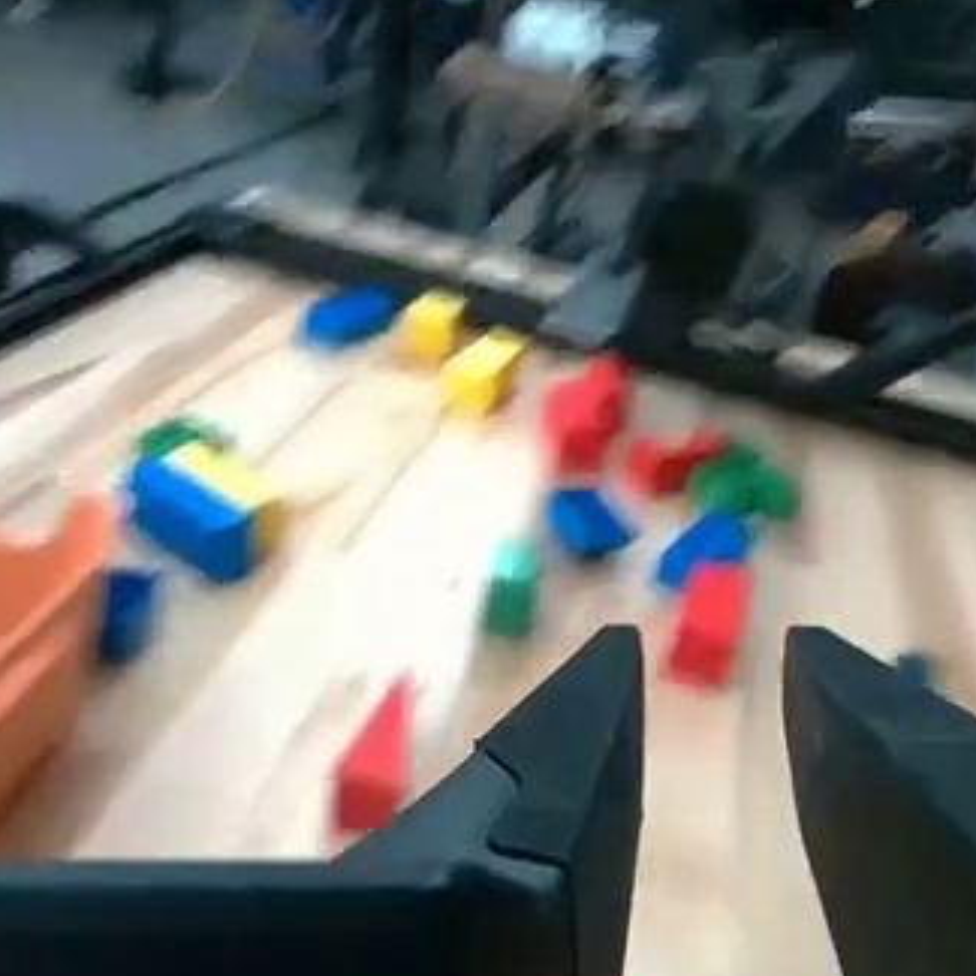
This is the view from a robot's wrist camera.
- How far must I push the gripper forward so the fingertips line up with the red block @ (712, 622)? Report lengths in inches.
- About 12.3 inches.
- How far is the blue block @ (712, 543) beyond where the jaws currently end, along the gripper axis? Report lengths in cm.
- 39.0 centimetres from the fingertips.
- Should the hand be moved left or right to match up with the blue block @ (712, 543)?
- Looks like right.
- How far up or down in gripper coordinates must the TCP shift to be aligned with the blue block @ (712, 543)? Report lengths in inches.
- The gripper should go 5.5 inches down.
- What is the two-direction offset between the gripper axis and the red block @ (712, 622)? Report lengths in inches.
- The gripper should go 1.3 inches to the right and 5.8 inches down.
